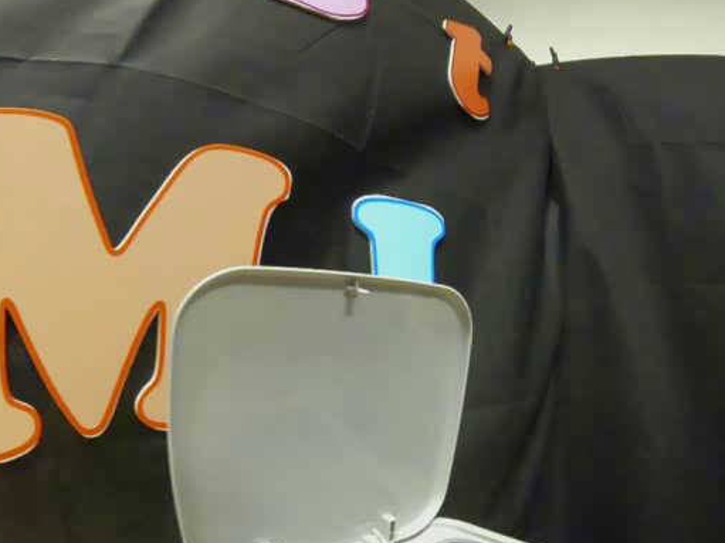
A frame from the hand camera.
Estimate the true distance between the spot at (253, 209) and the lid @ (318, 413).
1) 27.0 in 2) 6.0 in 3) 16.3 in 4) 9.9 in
4) 9.9 in

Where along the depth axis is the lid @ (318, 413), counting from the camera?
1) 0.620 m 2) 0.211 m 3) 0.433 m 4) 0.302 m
2) 0.211 m

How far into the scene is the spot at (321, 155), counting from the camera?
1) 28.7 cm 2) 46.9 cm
2) 46.9 cm

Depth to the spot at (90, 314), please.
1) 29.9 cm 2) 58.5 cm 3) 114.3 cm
1) 29.9 cm

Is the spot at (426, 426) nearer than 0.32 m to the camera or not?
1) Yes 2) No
1) Yes

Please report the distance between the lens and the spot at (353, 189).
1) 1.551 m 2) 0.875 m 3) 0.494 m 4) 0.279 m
3) 0.494 m

